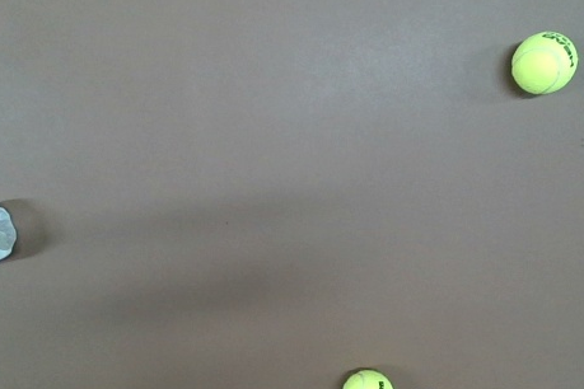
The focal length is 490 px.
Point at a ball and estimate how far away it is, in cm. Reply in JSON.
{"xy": [546, 59], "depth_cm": 52.3}
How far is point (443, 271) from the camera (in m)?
0.629
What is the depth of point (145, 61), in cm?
58.5
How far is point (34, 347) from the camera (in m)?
0.662
